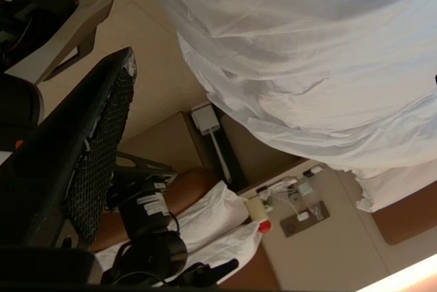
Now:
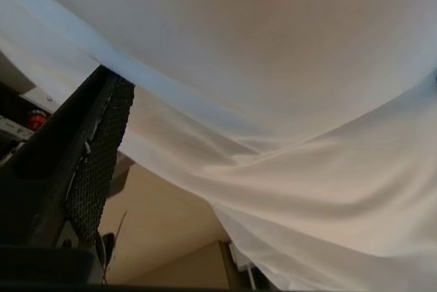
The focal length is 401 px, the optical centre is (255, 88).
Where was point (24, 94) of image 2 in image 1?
out of view
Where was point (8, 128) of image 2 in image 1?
out of view
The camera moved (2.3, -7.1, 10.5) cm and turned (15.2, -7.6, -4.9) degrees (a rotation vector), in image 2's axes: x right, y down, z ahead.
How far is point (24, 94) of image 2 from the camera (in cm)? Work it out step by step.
Match in image 1: out of view, so can't triangulate
Estimated depth ≈ 48.9 cm
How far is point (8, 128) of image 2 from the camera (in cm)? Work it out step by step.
Match in image 1: out of view, so can't triangulate
Estimated depth ≈ 53.0 cm
